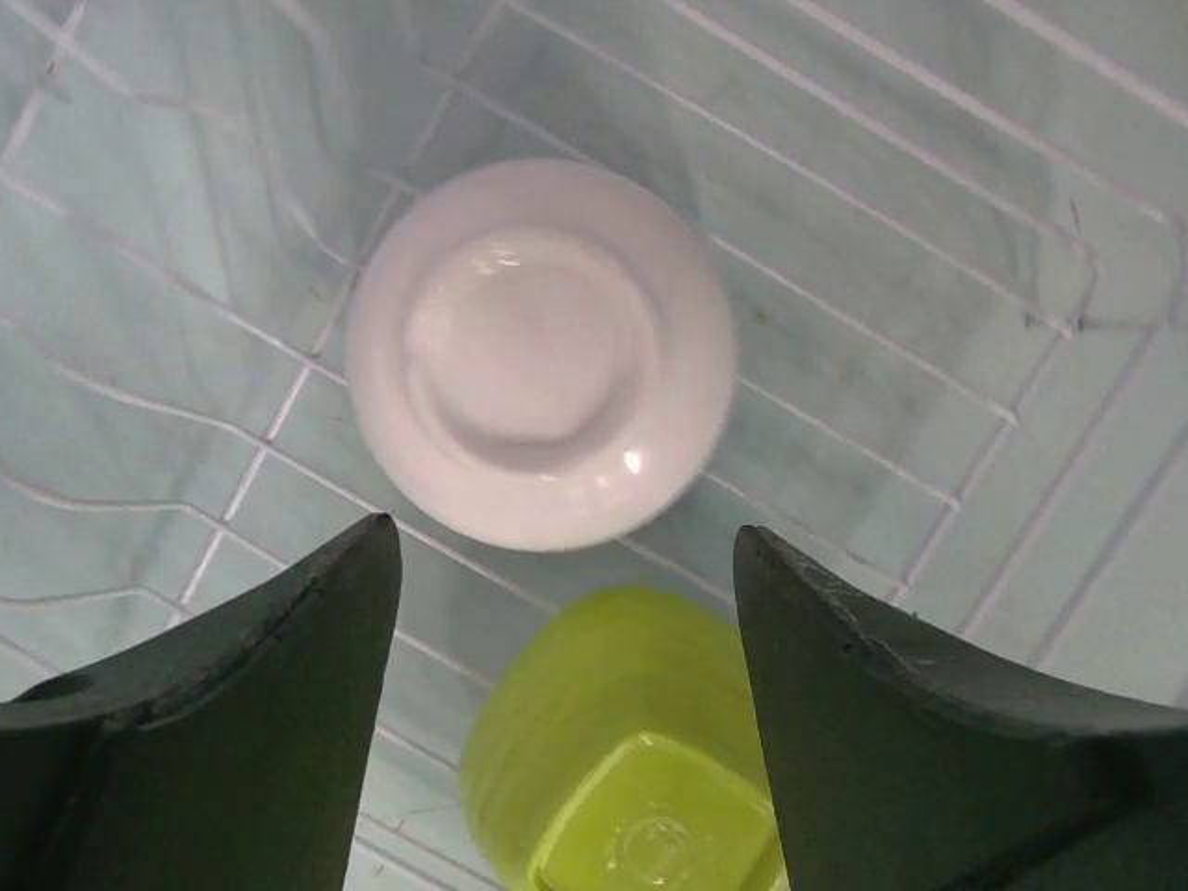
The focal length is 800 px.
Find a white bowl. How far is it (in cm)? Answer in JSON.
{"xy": [539, 335], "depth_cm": 18.4}
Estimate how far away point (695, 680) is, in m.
0.213
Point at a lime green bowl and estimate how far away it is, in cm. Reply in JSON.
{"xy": [615, 799], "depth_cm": 19.9}
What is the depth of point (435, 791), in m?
0.276
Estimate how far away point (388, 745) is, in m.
0.275
